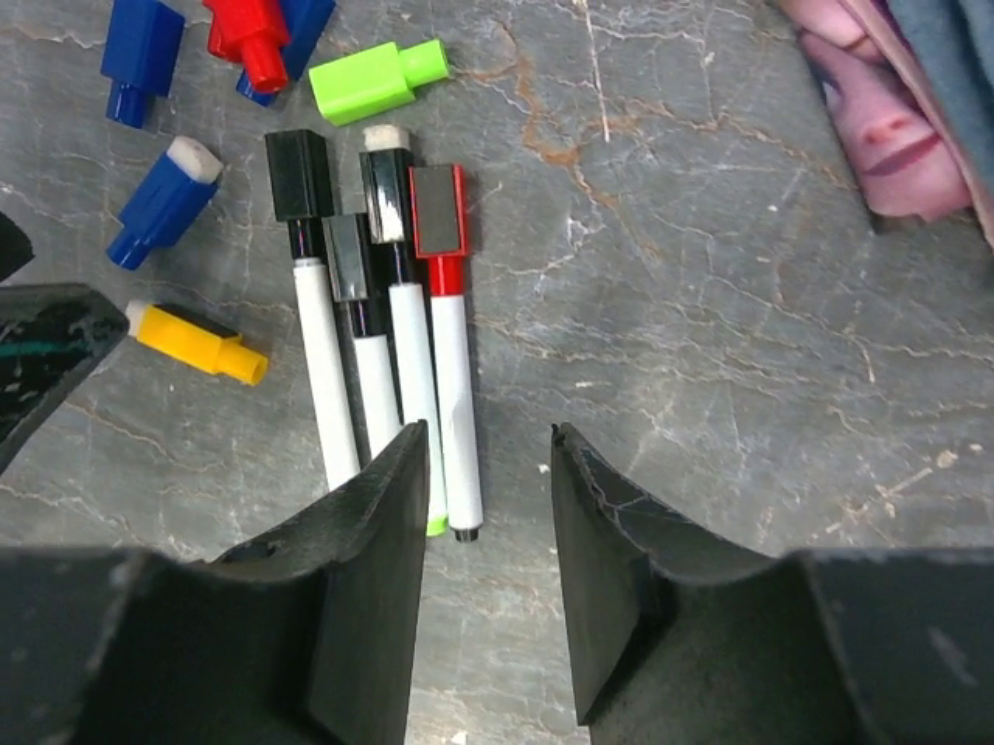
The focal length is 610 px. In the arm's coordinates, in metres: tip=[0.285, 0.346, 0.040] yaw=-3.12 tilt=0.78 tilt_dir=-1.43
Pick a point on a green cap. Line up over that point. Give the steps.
Green cap: pixel (357, 86)
Where the gripper would land: (500, 422)
Offset right in the picture ~ -0.035 m
Offset up in the picture ~ 0.089 m
Picture right, in the arm's axes = (cos(yaw), sin(yaw)) = (cos(-3.12), sin(-3.12)) = (-1.000, -0.022)
Picture up, in the arm's axes = (-sin(yaw), cos(yaw)) = (0.022, -1.000)
Move = offset right * picture right + offset up * picture up = -0.035 * (-1.000, -0.022) + 0.089 * (0.022, -1.000) = (0.037, -0.088) m
New position = tip + move = (0.285, 0.346) + (0.037, -0.088) = (0.322, 0.258) m
Length of the move = sqrt(0.037**2 + (-0.088)**2) = 0.095 m
Lined up before moving (within 0.02 m)? 0.095 >= 0.02, so no
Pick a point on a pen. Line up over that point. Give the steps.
Pen: pixel (437, 185)
Where the gripper would land: (500, 422)
Offset right in the picture ~ -0.015 m
Offset up in the picture ~ 0.064 m
Picture right, in the arm's axes = (cos(yaw), sin(yaw)) = (cos(-3.12), sin(-3.12)) = (-1.000, -0.022)
Picture up, in the arm's axes = (-sin(yaw), cos(yaw)) = (0.022, -1.000)
Move = offset right * picture right + offset up * picture up = -0.015 * (-1.000, -0.022) + 0.064 * (0.022, -1.000) = (0.016, -0.064) m
New position = tip + move = (0.285, 0.346) + (0.016, -0.064) = (0.301, 0.282) m
Length of the move = sqrt(0.016**2 + (-0.064)**2) = 0.066 m
Lined up before moving (within 0.02 m)? 0.066 >= 0.02, so no
